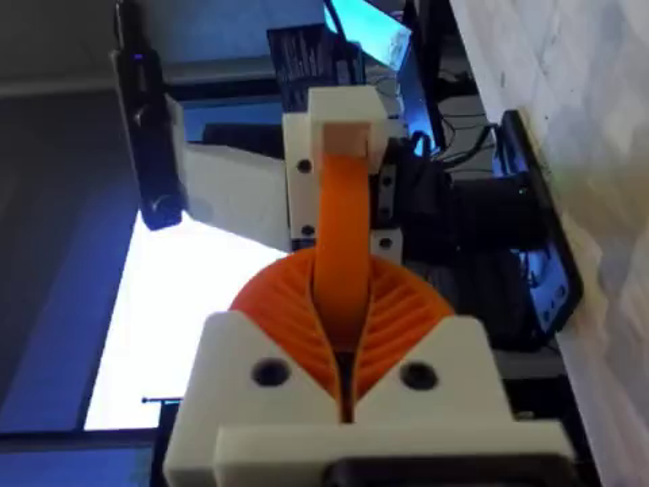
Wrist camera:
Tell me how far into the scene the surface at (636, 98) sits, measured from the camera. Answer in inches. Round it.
About 11 inches
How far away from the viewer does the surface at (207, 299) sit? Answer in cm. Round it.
About 256 centimeters
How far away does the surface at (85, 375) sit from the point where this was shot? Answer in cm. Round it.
About 232 centimeters
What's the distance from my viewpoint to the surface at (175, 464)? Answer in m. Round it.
About 0.10 meters
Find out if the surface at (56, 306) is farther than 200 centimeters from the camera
Yep
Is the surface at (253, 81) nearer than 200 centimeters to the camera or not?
Nope
